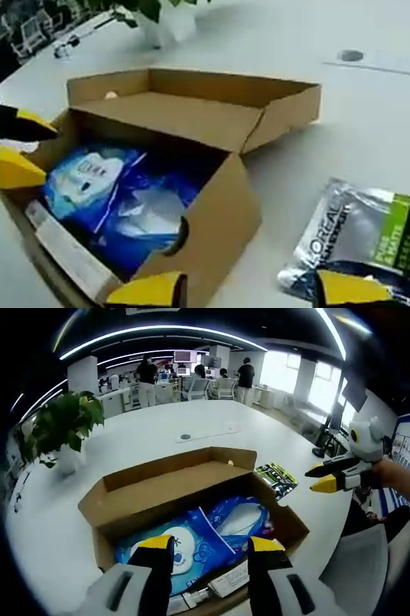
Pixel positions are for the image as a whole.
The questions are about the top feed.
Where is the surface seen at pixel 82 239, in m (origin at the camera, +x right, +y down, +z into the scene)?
(-0.121, 0.083, 0.275)

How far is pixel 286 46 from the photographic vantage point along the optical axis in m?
0.524

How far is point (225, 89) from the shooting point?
15.65 inches

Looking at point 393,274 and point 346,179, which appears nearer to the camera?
point 393,274

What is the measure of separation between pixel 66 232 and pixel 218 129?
172 mm

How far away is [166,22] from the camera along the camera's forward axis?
68.0 centimetres

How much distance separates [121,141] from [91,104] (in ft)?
0.359

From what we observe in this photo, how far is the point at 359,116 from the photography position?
328 millimetres

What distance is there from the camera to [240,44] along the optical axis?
59.3 cm

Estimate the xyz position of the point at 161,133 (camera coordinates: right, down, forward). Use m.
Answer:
(-0.039, -0.018, 0.273)

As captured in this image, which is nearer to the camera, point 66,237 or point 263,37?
point 66,237

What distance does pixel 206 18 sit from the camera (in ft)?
2.653

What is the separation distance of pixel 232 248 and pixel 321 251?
0.073 m

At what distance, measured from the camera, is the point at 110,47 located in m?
0.926

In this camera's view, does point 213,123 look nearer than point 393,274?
No

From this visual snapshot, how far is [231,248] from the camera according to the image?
0.239 meters

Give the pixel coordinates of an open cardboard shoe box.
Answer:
(219, 219)

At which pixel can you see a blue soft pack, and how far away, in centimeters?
(123, 197), 28.5 centimeters

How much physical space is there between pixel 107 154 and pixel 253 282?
0.228 m
